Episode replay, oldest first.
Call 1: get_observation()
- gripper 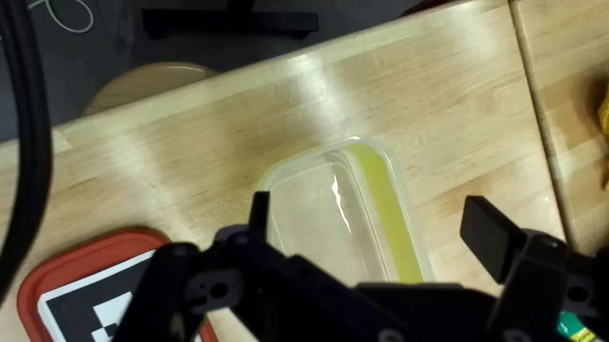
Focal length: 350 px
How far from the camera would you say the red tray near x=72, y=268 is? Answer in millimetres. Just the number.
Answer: 258
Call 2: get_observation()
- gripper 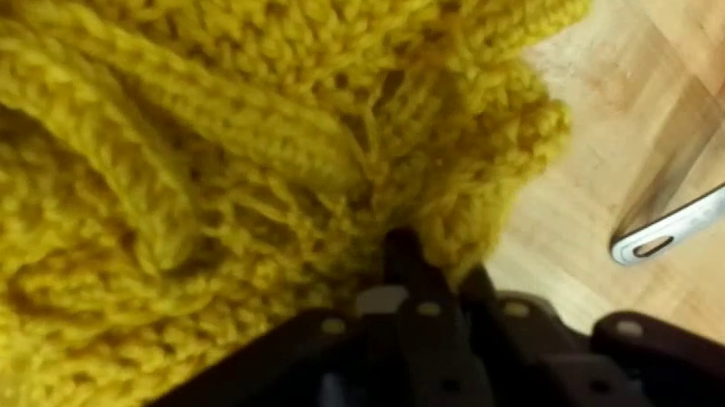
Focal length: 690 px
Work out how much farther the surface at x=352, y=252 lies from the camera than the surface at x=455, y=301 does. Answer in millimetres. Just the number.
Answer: 34
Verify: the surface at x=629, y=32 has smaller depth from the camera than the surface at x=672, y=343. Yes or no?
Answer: no
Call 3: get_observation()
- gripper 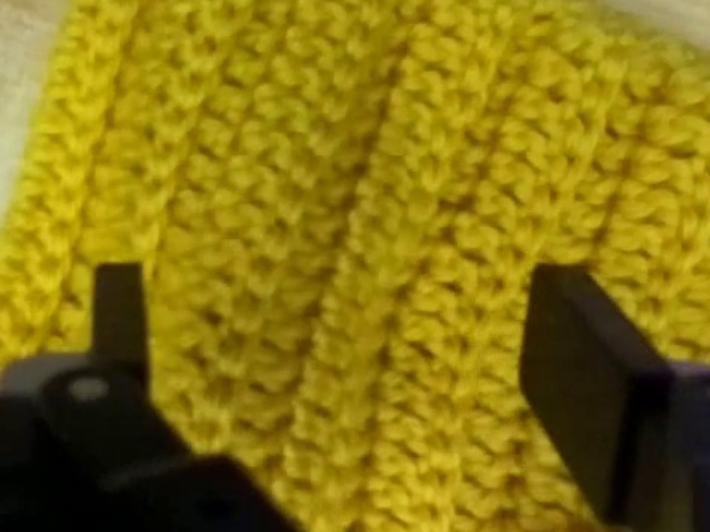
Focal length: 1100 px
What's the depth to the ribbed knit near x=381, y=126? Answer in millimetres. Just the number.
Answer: 213
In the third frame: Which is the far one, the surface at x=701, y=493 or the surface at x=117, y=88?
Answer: surface at x=117, y=88
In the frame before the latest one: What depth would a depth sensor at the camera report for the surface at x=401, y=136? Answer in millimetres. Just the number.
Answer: 169
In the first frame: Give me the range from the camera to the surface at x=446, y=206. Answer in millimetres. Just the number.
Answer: 359
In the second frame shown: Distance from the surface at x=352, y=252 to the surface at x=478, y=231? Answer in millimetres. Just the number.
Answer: 32
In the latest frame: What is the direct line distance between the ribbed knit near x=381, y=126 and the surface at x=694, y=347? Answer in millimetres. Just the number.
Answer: 69
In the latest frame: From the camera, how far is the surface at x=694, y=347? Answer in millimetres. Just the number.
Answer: 215
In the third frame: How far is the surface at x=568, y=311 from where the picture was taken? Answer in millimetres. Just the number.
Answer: 160
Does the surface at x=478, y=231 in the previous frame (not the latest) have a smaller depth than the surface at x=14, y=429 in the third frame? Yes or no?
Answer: no
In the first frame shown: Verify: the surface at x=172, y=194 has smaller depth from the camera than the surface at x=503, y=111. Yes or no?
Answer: yes
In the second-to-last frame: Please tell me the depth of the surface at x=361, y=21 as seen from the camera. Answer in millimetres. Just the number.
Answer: 155
